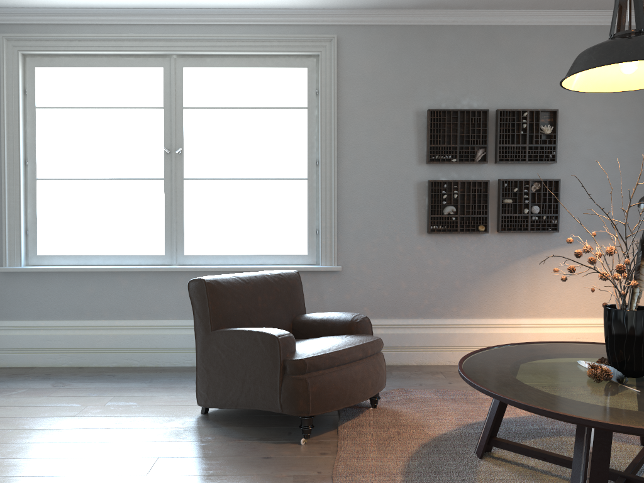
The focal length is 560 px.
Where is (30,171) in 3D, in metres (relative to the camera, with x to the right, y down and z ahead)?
(-2.28, -0.52, 4.36)

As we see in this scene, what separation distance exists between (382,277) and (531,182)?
1358 millimetres

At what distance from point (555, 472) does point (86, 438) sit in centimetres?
227

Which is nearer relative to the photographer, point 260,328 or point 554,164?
point 260,328

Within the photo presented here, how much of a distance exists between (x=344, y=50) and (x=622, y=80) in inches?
93.3

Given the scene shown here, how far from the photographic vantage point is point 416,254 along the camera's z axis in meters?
4.37

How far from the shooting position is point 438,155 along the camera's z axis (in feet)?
14.1

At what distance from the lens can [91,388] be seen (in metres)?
3.73

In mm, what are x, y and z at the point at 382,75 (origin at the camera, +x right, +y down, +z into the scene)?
(473, -1268, 4345)

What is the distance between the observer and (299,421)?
3104mm

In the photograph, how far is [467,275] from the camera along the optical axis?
4382 mm

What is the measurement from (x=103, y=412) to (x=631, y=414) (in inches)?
108

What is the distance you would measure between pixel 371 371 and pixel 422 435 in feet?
1.36

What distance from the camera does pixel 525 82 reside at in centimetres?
436

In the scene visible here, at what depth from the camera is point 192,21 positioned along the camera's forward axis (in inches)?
169

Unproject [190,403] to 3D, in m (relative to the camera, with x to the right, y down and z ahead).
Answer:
(-0.80, 1.01, 3.42)

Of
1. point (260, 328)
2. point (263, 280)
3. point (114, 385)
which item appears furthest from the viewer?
point (114, 385)

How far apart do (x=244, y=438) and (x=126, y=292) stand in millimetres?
1966

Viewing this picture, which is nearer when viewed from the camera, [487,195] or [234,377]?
[234,377]

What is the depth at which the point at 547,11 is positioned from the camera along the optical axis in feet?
14.0

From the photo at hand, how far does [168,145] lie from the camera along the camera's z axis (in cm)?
437

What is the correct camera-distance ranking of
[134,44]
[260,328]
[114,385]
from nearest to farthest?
[260,328] < [114,385] < [134,44]

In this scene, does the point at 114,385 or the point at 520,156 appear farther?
the point at 520,156
